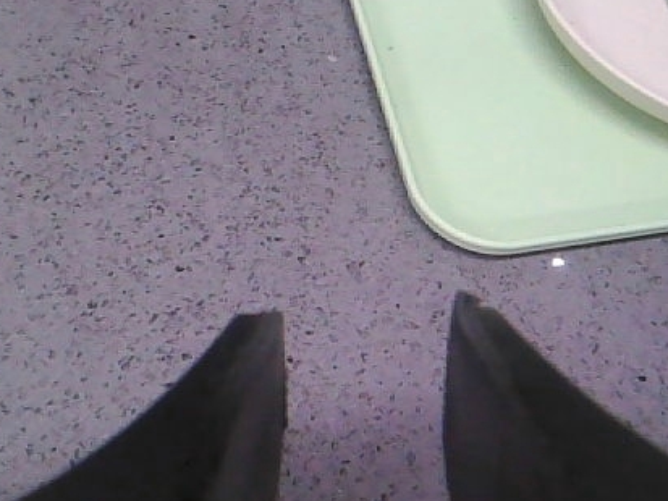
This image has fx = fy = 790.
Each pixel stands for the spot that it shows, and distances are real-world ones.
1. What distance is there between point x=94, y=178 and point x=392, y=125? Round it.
About 0.12 meters.
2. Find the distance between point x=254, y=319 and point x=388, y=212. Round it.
About 0.21 meters.
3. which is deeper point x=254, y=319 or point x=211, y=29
Point x=211, y=29.
